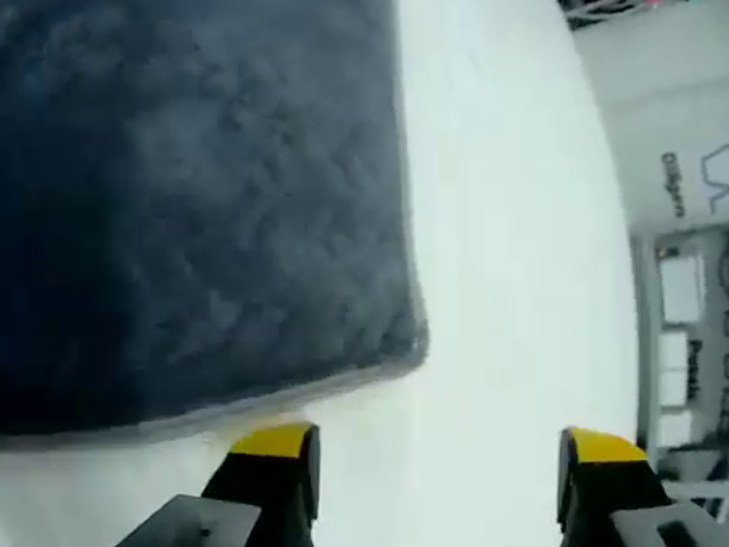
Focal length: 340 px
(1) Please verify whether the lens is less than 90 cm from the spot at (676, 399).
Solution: no
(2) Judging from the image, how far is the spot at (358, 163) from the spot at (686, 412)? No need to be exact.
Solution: About 227 cm, straight-line.
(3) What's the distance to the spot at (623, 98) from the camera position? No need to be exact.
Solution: Around 162 cm.
